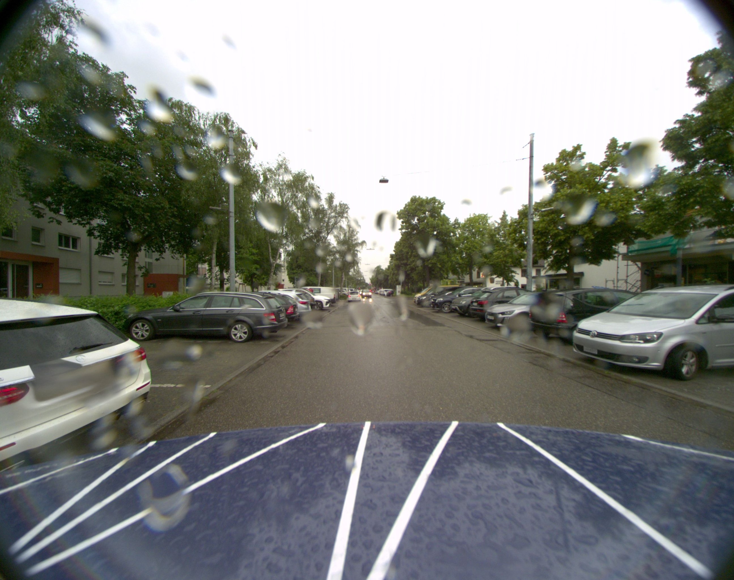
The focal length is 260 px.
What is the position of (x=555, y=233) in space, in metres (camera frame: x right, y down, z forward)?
(11.60, -3.71, 16.02)

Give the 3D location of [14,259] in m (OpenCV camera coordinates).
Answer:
(-18.34, -1.70, 13.35)

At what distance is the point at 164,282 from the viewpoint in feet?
101

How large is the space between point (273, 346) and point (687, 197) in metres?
15.9

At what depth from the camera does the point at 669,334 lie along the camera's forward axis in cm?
449

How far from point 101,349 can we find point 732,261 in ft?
81.6

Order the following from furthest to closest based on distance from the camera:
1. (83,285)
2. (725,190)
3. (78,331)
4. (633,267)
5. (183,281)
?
(183,281)
(633,267)
(83,285)
(725,190)
(78,331)

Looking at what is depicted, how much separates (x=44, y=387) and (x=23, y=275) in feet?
72.7

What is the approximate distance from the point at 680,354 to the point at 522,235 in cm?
1687

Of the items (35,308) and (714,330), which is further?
(35,308)

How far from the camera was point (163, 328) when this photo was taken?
7.32 m

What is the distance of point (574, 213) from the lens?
1660cm

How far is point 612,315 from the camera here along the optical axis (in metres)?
5.96

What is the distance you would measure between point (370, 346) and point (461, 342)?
302cm

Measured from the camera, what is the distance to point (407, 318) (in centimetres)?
1481

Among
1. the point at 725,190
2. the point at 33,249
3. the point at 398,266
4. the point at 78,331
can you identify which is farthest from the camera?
the point at 398,266

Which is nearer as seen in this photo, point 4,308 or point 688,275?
point 4,308

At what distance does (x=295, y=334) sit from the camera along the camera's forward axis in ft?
32.8

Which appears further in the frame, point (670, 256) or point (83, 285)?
point (83, 285)

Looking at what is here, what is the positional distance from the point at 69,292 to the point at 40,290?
6432mm

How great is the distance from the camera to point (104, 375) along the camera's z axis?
2.48m

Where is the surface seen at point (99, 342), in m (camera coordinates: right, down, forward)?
(-2.86, 0.53, 2.75)

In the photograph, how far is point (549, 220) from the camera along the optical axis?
16.5 m
